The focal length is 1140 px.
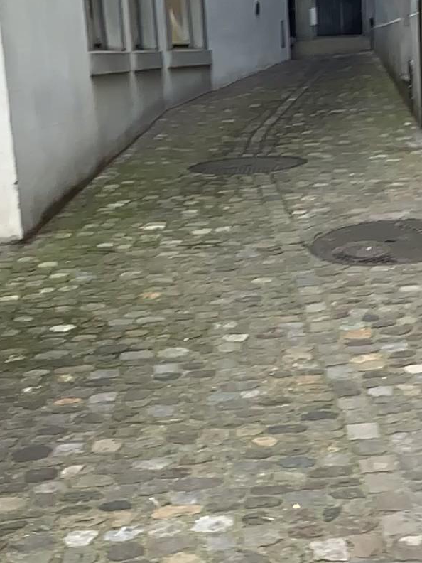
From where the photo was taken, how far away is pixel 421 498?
278 cm

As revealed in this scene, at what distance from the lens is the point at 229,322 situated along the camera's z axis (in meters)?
4.17

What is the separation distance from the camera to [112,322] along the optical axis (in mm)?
4288

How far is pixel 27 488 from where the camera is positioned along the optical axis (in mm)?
3049

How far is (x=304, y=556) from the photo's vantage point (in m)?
2.58

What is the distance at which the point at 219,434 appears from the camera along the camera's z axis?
3.25 m

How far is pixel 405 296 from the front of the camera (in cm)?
426
